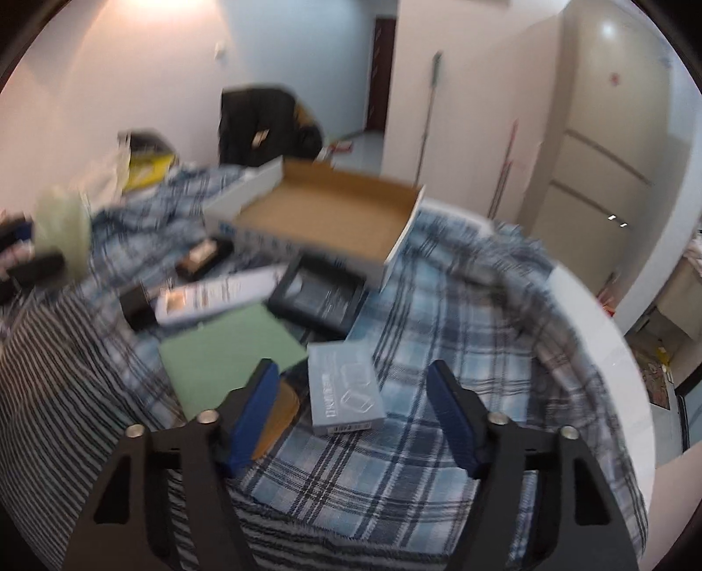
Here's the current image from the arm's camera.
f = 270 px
How much distance separates the camera from pixel column 564, row 236? Reply in plain English.

Estimated at 929 mm.

Can you tell how far pixel column 265, row 182 is from the camera? Reply in plain English.

Pixel column 265, row 182 sits about 383 mm away.

Does pixel column 266, row 217 or pixel column 233, row 172 sit farther from the camera? Reply in plain English.

Farther: pixel column 233, row 172

distance pixel column 564, row 236 and pixel column 233, row 172
Reply in plain English.

Roughly 1303 mm.

How far is pixel column 266, row 217 from pixel column 427, row 211? Reply in plain English.

Looks like 243 mm.

